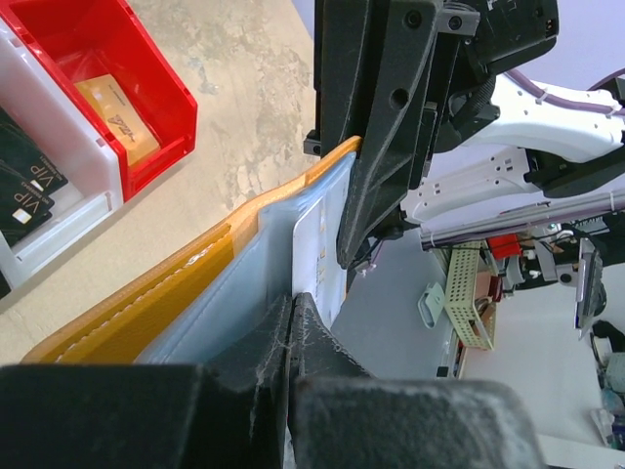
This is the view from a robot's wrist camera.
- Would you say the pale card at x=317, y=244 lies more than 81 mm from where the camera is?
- Yes.
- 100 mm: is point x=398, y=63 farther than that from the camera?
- Yes.
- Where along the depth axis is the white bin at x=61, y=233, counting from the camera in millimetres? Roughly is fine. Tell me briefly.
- Its depth is about 319 mm.
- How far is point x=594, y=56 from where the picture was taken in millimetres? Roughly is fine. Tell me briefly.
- Around 659 mm.
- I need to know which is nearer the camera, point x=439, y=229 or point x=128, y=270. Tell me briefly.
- Going with point x=128, y=270.
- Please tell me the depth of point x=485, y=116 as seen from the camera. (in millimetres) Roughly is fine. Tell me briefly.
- Looks like 317 mm.
